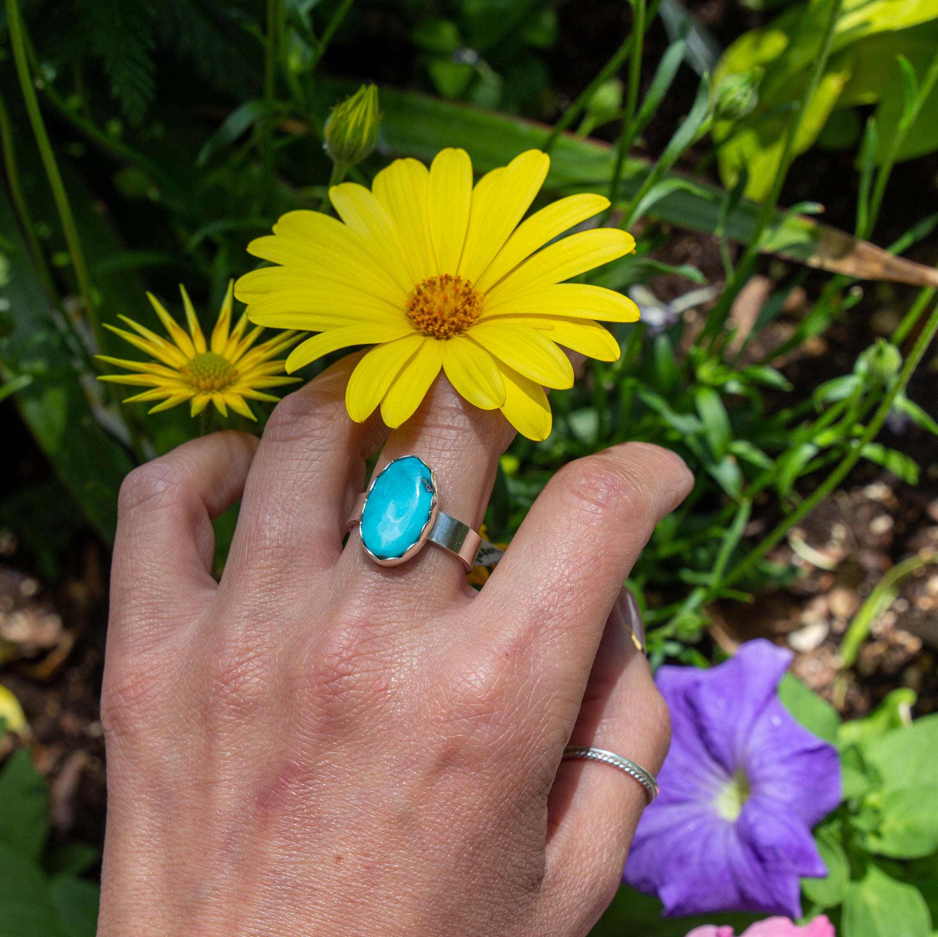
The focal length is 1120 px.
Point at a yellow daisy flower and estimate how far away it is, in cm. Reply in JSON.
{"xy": [444, 287], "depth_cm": 17.5}
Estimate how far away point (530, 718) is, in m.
0.167
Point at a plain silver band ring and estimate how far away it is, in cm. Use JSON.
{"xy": [615, 762], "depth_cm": 18.5}
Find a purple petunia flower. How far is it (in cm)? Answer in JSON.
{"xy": [734, 794], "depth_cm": 24.7}
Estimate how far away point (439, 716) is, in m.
0.167
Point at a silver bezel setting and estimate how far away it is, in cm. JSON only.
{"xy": [425, 527], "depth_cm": 16.5}
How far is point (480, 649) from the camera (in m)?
0.167
